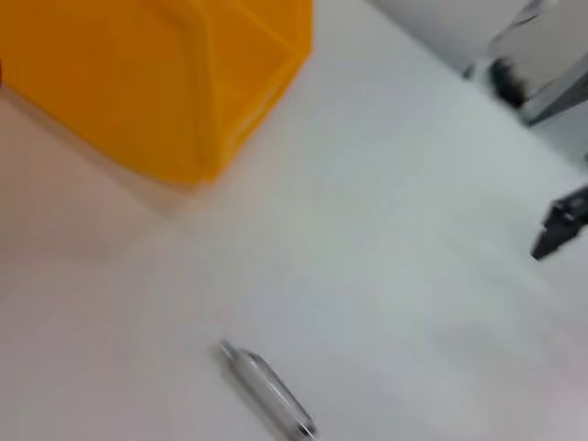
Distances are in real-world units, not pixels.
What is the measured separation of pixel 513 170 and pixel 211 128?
0.38 metres

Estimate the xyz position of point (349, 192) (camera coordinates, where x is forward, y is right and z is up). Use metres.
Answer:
(0.400, 0.044, 0.022)

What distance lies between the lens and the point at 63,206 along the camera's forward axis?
11.07 inches

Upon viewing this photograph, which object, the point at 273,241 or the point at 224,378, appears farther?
the point at 273,241

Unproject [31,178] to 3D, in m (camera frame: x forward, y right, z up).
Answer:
(0.281, -0.127, 0.022)

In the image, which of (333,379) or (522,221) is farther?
(522,221)

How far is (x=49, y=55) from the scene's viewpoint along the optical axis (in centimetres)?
27.4

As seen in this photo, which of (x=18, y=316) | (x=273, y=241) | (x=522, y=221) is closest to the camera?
(x=18, y=316)

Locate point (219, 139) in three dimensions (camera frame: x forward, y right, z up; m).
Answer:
(0.262, -0.032, 0.039)

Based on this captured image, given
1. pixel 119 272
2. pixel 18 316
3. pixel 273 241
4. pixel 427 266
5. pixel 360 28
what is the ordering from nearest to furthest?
pixel 18 316, pixel 119 272, pixel 273 241, pixel 427 266, pixel 360 28

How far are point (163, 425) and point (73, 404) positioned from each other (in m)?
0.04

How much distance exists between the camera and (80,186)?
29.2 centimetres

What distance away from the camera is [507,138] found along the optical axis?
582mm

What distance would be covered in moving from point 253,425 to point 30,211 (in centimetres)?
14.7

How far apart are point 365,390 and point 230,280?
9.5 centimetres

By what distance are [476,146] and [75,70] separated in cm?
38.6

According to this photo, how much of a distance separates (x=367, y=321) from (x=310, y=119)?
16.9cm

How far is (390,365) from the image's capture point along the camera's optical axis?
12.83 inches

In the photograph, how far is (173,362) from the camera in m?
0.26

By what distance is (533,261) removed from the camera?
0.47 metres

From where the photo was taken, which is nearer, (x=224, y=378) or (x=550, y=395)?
(x=224, y=378)

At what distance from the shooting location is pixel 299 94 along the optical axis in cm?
44.2

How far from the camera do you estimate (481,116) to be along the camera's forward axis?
584mm
